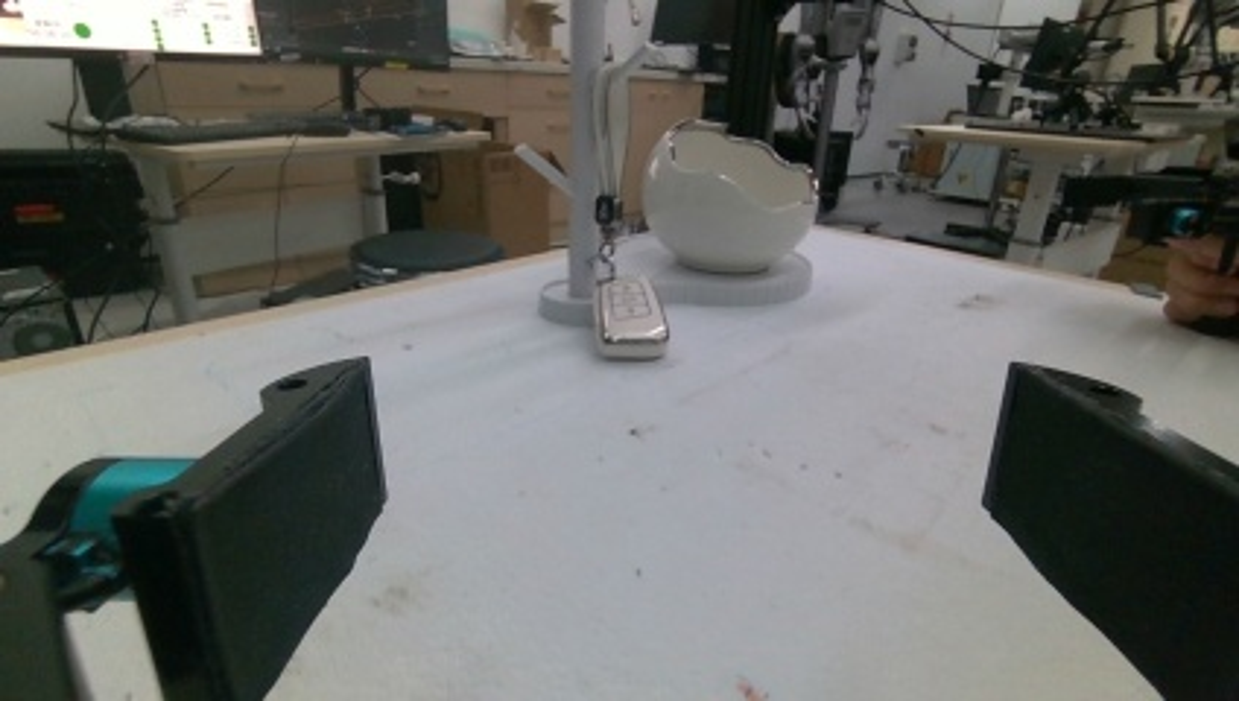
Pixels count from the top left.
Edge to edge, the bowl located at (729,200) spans 0.12 m.
